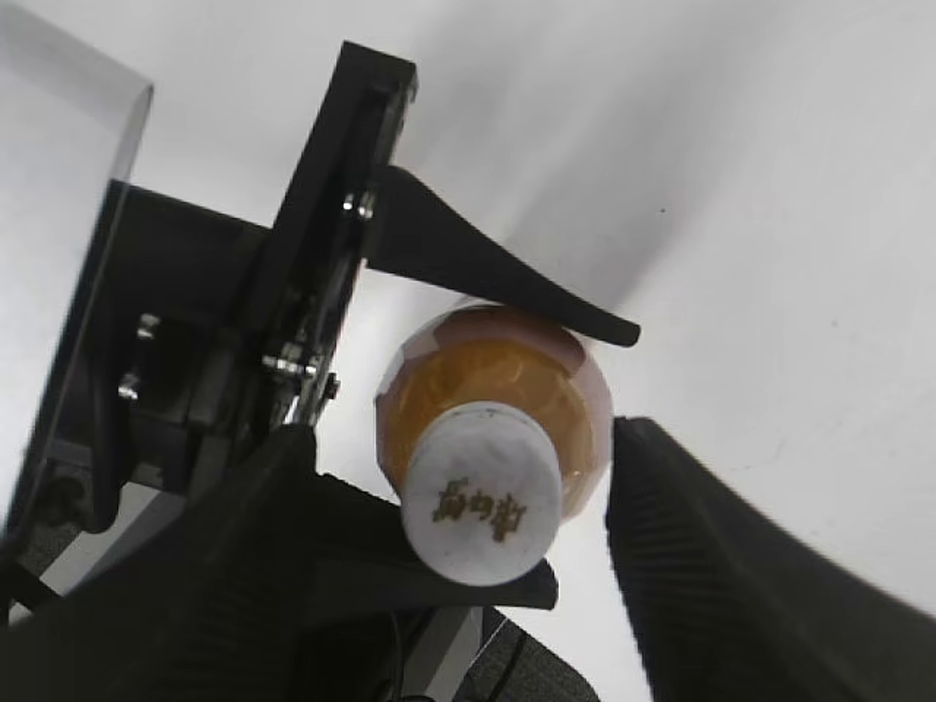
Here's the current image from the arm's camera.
How far are you from the cap at pixel [484, 511]? Measure from the fingertips. Give it in millimeters.
Answer: 8 millimetres
